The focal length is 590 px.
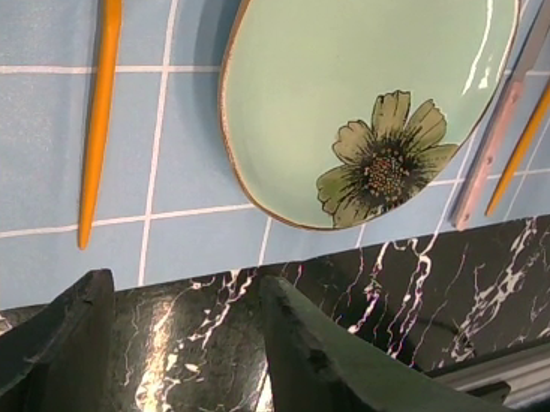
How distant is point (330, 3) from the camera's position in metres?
0.30

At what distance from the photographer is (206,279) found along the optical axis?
0.36 meters

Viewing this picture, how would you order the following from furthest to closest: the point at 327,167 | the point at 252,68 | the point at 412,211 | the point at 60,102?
the point at 412,211 > the point at 327,167 > the point at 252,68 > the point at 60,102

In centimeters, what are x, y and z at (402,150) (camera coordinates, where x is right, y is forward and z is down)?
(7.9, 38.4, -3.5)

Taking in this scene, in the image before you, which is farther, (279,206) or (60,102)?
(279,206)

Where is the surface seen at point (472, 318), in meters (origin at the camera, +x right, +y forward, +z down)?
(0.187, 0.585, 0.107)

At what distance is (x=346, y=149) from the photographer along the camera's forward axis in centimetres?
36.0

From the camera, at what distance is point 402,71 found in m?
0.35

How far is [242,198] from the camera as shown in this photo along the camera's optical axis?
13.48 inches

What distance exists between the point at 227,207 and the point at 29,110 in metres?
0.13

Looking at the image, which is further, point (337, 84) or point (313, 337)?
point (337, 84)

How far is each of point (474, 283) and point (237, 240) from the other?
0.28 m

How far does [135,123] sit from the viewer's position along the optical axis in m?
0.28

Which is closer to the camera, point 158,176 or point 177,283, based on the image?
point 158,176

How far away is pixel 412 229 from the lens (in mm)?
455

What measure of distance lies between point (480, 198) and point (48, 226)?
1.096 feet

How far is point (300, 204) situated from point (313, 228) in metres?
0.02

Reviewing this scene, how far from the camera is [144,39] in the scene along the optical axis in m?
0.26

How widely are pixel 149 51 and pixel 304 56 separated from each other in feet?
0.28

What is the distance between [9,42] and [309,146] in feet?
0.57

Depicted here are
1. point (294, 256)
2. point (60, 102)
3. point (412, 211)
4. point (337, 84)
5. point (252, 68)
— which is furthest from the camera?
point (412, 211)

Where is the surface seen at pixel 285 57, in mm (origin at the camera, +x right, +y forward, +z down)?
(5, 299, -75)

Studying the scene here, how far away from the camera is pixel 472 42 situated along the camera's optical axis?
1.203ft
